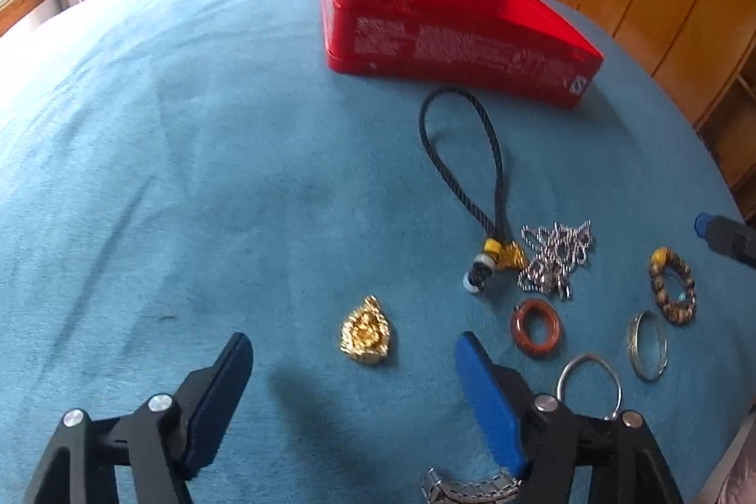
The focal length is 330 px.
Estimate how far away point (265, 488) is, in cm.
10.3
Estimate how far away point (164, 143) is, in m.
0.173
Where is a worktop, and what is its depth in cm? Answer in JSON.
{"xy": [137, 182], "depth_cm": 15.8}
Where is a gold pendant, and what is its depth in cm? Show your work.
Position in the image: (365, 332)
Opposite edges: (342, 327), (390, 332)
Size in pixels = sqrt((390 - 342)**2 + (332 - 327)**2) = 48 px
Real size ~ 2.0 cm
Depth = focal length * real size / size in pixels = 330 * 2.0 / 48 = 13.8 cm
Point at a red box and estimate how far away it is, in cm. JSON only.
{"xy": [449, 37], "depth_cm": 19.3}
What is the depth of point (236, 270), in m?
0.143
